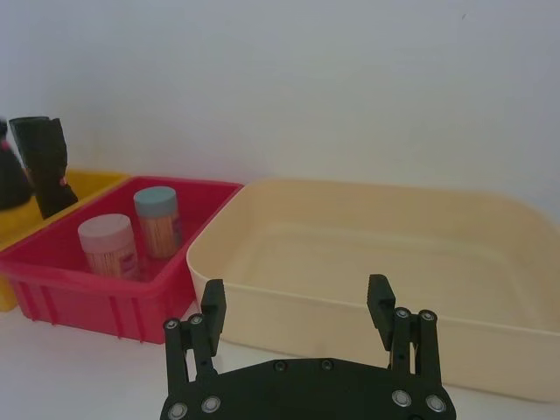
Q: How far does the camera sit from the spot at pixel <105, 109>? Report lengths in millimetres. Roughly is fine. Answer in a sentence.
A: The distance from the camera to the spot at pixel <105, 109> is 530 millimeters.
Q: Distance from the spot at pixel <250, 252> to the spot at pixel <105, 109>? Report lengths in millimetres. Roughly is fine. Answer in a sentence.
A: Measured in 3D, the distance from the spot at pixel <105, 109> to the spot at pixel <250, 252> is 325 millimeters.
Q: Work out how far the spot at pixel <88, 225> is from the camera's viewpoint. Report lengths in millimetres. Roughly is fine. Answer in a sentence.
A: The z-distance from the camera to the spot at pixel <88, 225> is 347 millimeters.
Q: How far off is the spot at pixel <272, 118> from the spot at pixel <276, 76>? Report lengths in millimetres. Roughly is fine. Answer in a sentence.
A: The segment joining the spot at pixel <276, 76> and the spot at pixel <272, 118> has a length of 55 millimeters.
